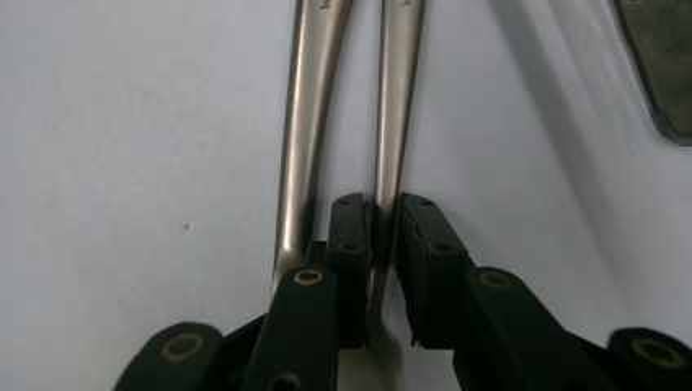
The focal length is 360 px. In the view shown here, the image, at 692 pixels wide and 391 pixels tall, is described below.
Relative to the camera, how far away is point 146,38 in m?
0.10

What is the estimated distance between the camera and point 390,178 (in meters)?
0.10

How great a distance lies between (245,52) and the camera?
0.10 m

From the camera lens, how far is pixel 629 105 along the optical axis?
102mm

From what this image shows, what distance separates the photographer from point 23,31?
9.7 cm

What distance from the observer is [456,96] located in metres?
0.10

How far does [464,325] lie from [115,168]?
0.10 metres

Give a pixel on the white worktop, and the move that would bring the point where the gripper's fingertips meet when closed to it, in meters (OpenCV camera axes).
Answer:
[123,123], offset (-0.073, -0.027, -0.011)

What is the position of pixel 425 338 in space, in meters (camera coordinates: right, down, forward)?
(0.016, 0.030, 0.073)

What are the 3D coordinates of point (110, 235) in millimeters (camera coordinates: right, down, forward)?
(-70, 12, 105)

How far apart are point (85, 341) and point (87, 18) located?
95 mm

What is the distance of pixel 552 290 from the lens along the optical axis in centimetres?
10.8

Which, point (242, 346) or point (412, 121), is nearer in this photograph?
point (242, 346)

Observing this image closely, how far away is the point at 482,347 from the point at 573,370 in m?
0.01

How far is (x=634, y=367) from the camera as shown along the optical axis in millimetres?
51

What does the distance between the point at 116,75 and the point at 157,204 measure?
38mm

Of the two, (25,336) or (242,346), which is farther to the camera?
(25,336)
